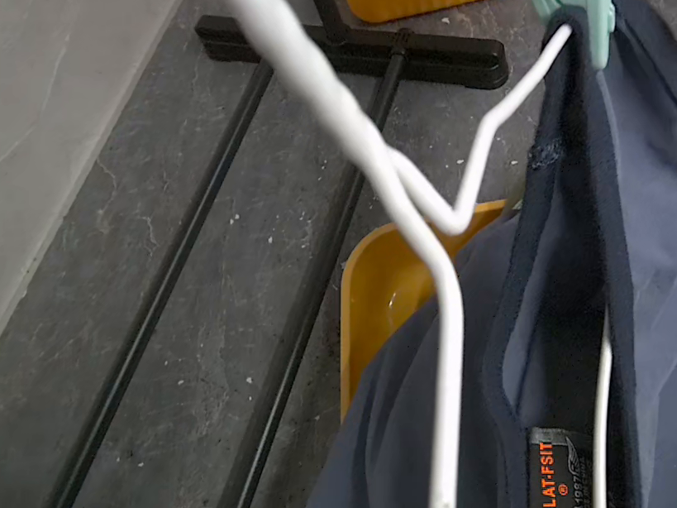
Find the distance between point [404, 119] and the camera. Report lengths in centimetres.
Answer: 61.4cm
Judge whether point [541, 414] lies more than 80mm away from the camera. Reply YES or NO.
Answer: YES
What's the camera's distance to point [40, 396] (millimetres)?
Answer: 606mm
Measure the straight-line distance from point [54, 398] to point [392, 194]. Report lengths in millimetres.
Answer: 600mm
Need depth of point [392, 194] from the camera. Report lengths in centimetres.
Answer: 8.2cm
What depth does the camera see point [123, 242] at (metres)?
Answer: 0.659m
